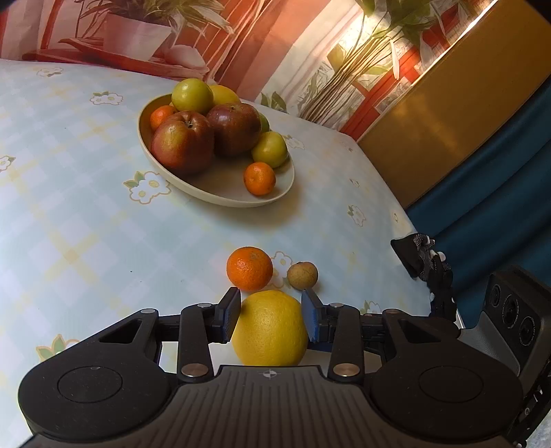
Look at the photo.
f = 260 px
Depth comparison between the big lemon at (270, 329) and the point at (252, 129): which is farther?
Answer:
point at (252, 129)
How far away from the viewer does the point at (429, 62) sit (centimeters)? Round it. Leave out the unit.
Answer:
52
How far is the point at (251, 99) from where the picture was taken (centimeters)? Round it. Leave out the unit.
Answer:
57
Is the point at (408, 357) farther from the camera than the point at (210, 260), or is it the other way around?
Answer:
point at (210, 260)
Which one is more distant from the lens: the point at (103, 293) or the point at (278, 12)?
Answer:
point at (278, 12)
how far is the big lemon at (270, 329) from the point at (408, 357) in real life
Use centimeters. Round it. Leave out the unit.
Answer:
9
